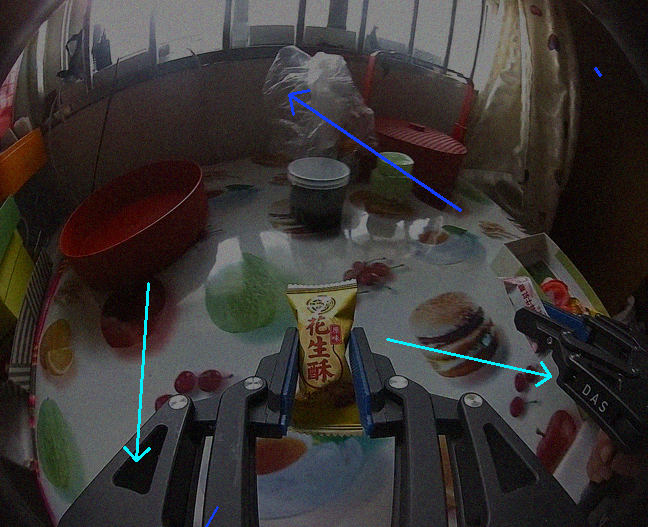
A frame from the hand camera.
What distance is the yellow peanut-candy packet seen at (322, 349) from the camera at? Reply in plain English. Maybe 0.109 m.
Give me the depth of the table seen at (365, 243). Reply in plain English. Close to 0.274 m.
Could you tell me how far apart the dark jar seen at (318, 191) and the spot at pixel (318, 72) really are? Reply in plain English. Around 0.187 m.
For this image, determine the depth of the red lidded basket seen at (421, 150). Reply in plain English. Its depth is about 0.346 m.
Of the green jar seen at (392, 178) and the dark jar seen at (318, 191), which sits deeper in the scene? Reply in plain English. The green jar lies farther out.
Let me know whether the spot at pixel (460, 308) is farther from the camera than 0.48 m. No.
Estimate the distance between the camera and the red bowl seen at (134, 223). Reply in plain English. 0.280 m.
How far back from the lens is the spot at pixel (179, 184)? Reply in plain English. The spot at pixel (179, 184) sits about 0.313 m away.
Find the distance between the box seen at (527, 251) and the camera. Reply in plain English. 0.287 m from the camera.
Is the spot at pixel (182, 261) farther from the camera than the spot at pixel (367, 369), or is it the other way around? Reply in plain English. I think the spot at pixel (182, 261).
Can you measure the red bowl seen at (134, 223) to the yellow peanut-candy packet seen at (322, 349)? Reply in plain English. Around 0.338 m.
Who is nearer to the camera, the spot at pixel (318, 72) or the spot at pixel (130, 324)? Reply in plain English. That's the spot at pixel (130, 324).
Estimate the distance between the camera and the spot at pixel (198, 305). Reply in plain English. Its depth is about 0.203 m.
